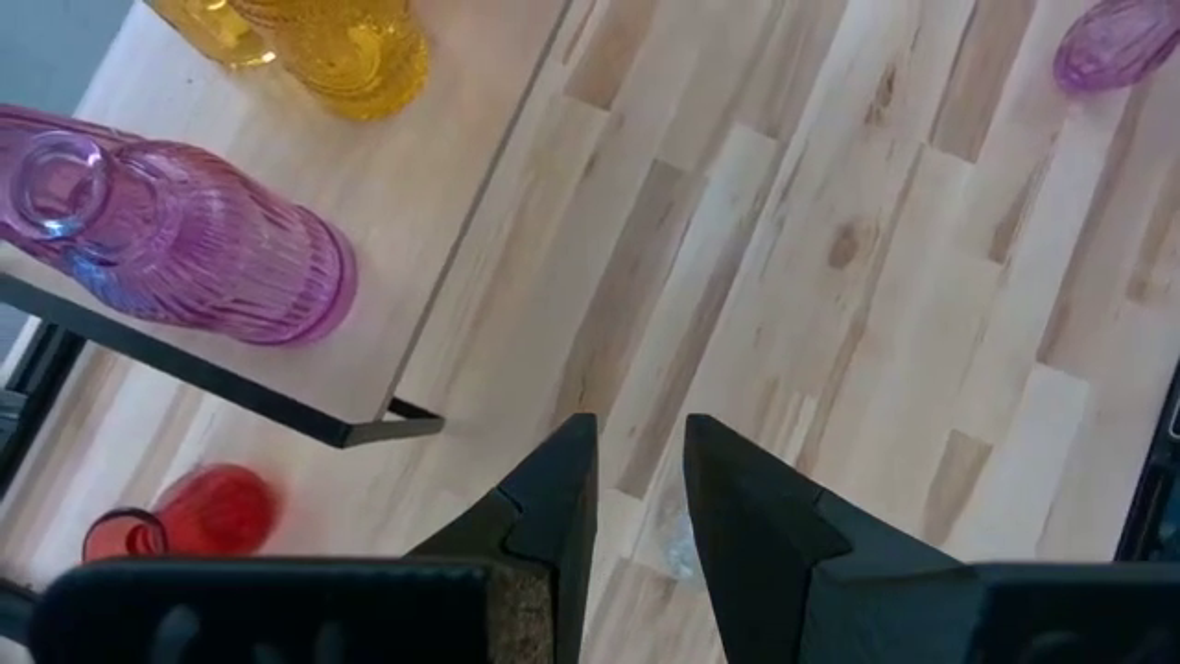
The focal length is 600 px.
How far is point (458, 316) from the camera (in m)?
0.42
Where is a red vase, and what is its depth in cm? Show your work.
Position in the image: (214, 515)
Edge pixels: (104, 515), (277, 509)
Size in pixels = sqrt((277 - 104)^2 + (515 - 509)^2) = 173 px
True size: about 10.1 cm
Distance = focal length * true size / size in pixels = 600 * 10.1 / 173 = 35.0 cm
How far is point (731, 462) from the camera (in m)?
0.08
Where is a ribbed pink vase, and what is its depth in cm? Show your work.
Position in the image: (198, 255)
Edge pixels: (156, 322), (195, 147)
Size in pixels = sqrt((195 - 156)^2 + (322 - 147)^2) = 179 px
True size: about 5.7 cm
Distance = focal length * true size / size in pixels = 600 * 5.7 / 179 = 19.1 cm
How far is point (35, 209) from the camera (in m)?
0.16
